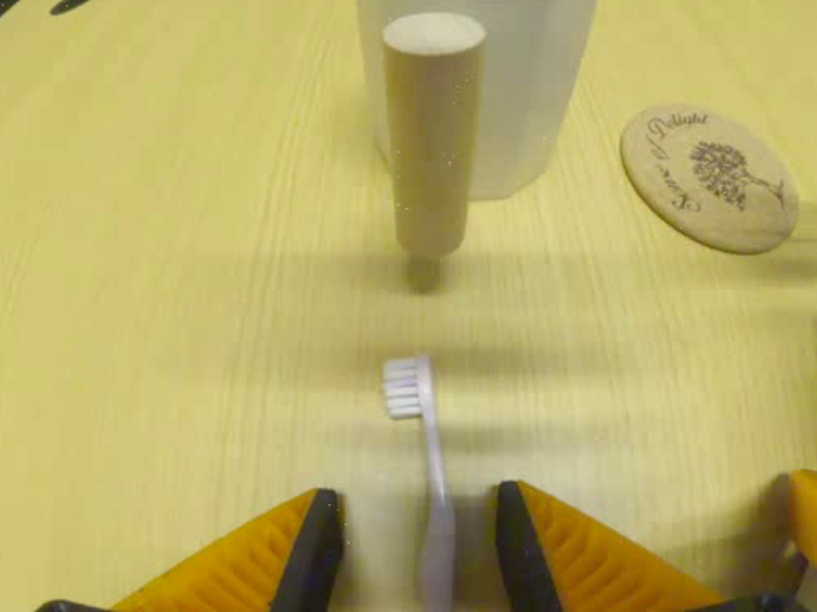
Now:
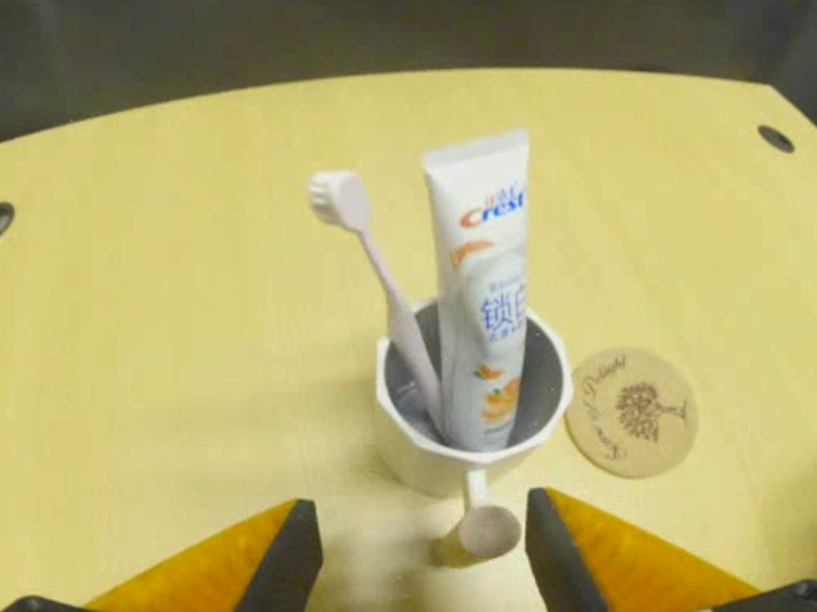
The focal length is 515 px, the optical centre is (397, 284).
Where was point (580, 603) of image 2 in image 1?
on the gripper
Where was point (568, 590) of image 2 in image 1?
on the gripper
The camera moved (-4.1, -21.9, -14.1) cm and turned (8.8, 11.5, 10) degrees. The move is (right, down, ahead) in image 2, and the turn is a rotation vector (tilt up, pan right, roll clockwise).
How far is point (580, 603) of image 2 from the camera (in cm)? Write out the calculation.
Same point in image 1: it moves with the camera, so can't triangulate
Depth by eye: about 7.9 cm
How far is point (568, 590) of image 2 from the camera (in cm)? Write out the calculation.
Same point in image 1: it moves with the camera, so can't triangulate
Depth by eye: about 8.8 cm
